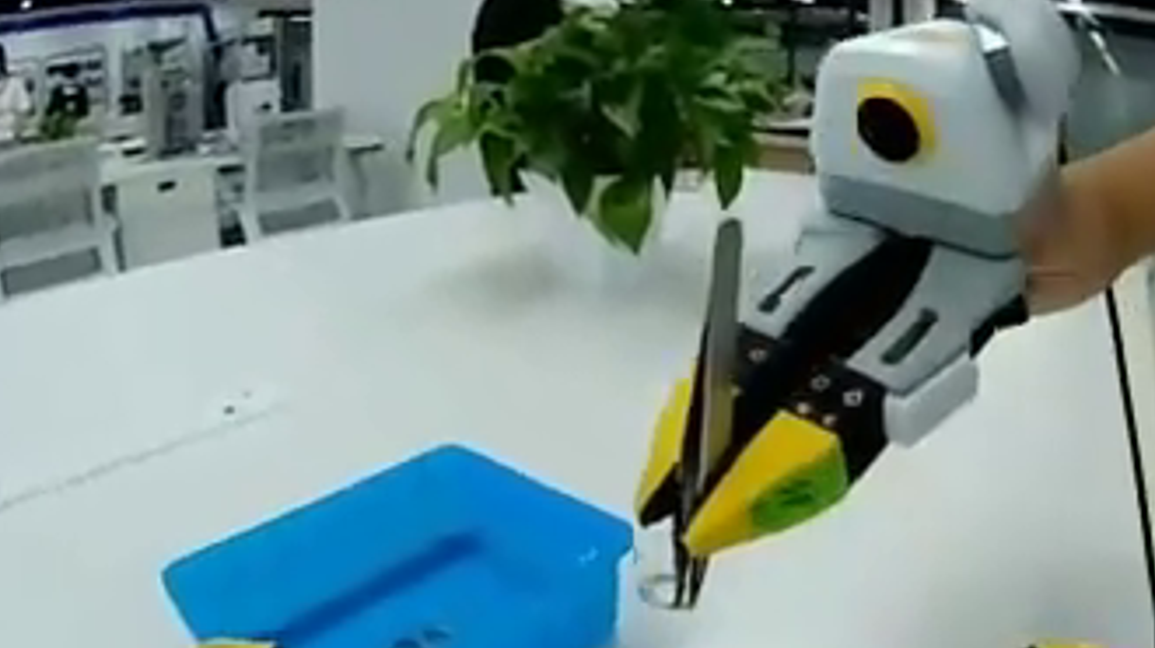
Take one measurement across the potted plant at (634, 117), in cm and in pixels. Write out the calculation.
Real size ≈ 33.7 cm
Endpoints: (488, 185), (765, 57)
Size in the image = √((765 − 488)² + (185 − 57)²) = 305 px
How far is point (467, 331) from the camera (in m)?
0.69
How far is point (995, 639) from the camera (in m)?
0.29
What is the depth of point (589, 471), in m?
0.44
